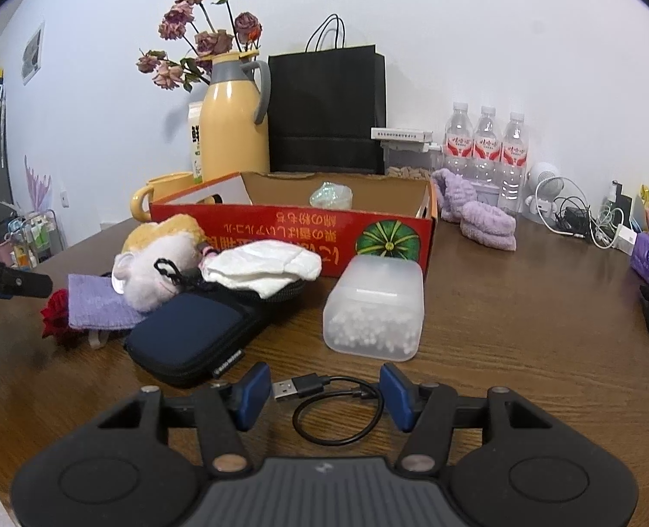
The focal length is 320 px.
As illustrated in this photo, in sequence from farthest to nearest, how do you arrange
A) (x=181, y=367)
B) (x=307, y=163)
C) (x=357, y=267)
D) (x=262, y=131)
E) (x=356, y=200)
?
1. (x=307, y=163)
2. (x=262, y=131)
3. (x=356, y=200)
4. (x=357, y=267)
5. (x=181, y=367)

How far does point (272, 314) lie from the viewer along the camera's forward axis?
0.252m

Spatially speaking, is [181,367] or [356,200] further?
[356,200]

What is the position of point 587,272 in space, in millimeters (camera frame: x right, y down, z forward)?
(380, 3, 349)

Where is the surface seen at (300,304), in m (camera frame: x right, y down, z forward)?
(-0.021, 0.035, 0.271)

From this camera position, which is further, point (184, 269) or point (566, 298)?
point (566, 298)

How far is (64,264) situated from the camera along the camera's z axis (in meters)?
0.381

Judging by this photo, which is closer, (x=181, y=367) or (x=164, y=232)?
(x=181, y=367)

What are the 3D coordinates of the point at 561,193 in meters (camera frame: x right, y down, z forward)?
(0.520, -0.169, 0.556)

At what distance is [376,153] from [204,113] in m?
0.345

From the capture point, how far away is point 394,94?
64.6 centimetres

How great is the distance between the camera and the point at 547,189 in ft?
1.766

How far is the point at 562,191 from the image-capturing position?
1.815 feet

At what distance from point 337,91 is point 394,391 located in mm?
625

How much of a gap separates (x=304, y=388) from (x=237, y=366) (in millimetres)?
61

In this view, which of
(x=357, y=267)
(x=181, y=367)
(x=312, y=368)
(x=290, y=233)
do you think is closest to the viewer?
(x=181, y=367)

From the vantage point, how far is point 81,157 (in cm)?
110.0

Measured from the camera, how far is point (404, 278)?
22.8cm

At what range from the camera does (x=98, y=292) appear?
24.2 cm

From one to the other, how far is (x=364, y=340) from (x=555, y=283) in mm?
277

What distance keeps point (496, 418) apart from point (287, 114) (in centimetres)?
70.3

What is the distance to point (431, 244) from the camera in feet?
0.902

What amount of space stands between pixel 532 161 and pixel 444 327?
0.576 m
